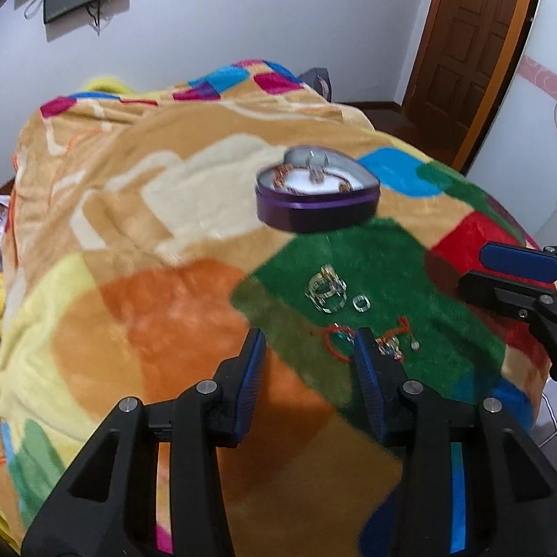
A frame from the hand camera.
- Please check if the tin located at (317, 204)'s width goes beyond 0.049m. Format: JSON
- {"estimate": true}
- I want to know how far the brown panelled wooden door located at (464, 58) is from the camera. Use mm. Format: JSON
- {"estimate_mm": 1179}
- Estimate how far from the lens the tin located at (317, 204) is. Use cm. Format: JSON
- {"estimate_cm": 19.8}
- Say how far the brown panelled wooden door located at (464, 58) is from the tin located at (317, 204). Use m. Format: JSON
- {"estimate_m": 1.953}
